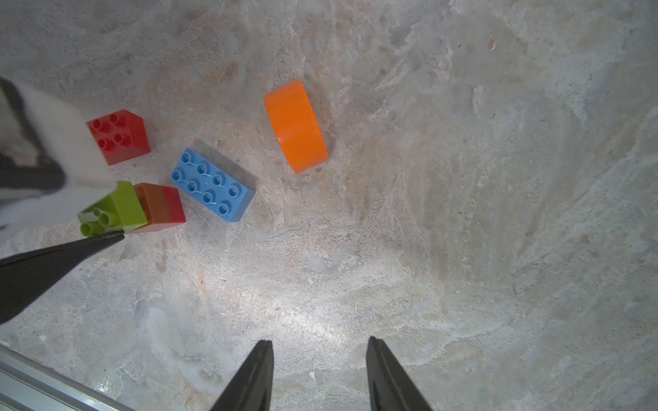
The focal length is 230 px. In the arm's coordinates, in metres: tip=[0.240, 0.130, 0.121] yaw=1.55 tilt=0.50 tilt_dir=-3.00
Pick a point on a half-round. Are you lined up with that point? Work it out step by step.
Half-round: pixel (295, 125)
Going straight down, the gripper lands at: (331, 281)
Error right in the picture ≈ -0.025 m
Error up in the picture ≈ 0.114 m
Picture right, in the arm's axes = (cos(yaw), sin(yaw)) = (cos(1.55), sin(1.55)) = (0.021, 1.000)
Picture up, in the arm's axes = (-sin(yaw), cos(yaw)) = (-1.000, 0.021)
Move = error right × picture right + error up × picture up = -0.025 × (0.021, 1.000) + 0.114 × (-1.000, 0.021) = (-0.115, -0.023) m
Target = tip + move = (0.240, 0.130) + (-0.115, -0.023) = (0.125, 0.107) m
Distance to move = √((-0.115)² + (-0.023)²) = 0.117 m
Lined up (within 0.02 m)? 0.117 ≥ 0.02, so no
